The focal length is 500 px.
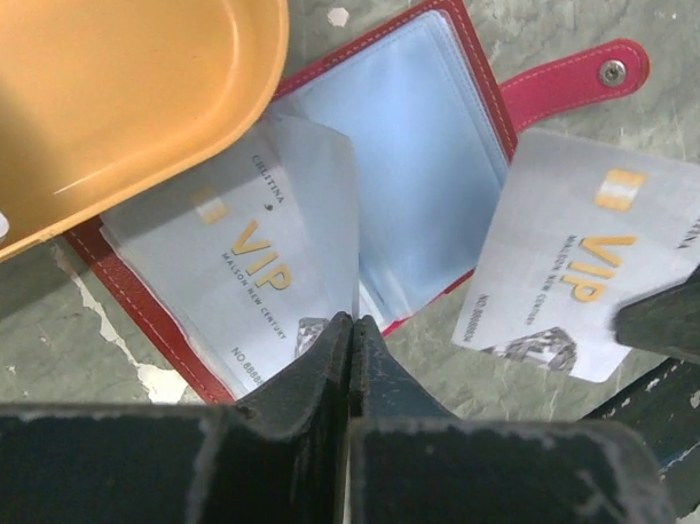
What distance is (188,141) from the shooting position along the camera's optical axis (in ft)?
0.52

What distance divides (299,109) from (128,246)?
2.85 inches

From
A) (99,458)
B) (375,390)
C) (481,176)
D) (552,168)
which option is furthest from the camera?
(481,176)

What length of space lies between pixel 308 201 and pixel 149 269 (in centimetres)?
5.7

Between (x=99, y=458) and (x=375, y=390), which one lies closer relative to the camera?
(x=99, y=458)

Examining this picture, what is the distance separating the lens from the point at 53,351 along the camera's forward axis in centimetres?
16.9

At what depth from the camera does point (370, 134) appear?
177 mm

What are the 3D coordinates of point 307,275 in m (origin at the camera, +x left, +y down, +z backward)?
(0.015, 0.005, -0.181)

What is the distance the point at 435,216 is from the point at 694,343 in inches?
3.77

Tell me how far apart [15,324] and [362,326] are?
0.12m

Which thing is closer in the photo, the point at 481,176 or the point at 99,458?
the point at 99,458

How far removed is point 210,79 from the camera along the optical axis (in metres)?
0.16

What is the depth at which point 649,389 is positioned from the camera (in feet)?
0.88

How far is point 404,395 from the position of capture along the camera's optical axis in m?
0.08

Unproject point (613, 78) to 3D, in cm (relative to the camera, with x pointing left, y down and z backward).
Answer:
(-9.8, -6.8, -17.8)

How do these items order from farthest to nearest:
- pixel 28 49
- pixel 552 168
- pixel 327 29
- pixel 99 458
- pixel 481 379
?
pixel 481 379, pixel 327 29, pixel 28 49, pixel 552 168, pixel 99 458

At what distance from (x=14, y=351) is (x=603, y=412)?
0.890ft

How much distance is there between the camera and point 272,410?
0.08 metres

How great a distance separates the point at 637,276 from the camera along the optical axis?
0.422 feet

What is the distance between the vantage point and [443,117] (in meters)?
0.18

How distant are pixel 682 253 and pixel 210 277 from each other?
14.1 cm

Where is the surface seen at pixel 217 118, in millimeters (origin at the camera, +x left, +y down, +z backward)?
(42, -46, -161)

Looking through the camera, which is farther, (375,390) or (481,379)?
(481,379)
